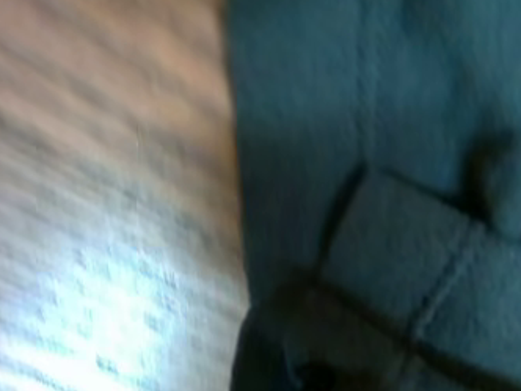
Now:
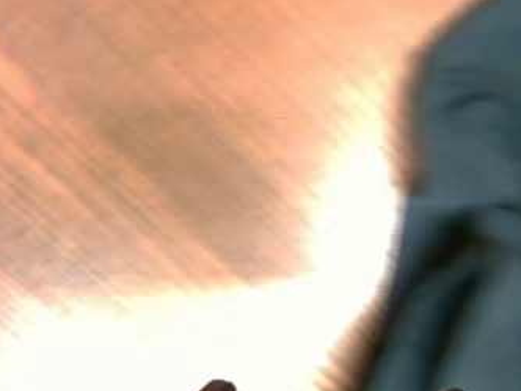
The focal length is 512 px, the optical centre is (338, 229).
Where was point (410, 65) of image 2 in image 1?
out of view
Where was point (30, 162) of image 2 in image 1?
out of view
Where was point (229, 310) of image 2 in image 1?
out of view
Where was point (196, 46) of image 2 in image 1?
out of view
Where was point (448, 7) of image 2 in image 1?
out of view
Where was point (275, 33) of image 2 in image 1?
out of view
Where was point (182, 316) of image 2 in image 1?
out of view
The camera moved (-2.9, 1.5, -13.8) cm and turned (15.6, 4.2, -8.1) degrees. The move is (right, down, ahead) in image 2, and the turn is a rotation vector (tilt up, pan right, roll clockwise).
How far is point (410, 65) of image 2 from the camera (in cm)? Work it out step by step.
Match in image 1: out of view, so can't triangulate
Depth by eye: about 21.7 cm
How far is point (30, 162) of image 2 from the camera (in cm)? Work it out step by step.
Match in image 1: out of view, so can't triangulate
Depth by eye: about 20.3 cm
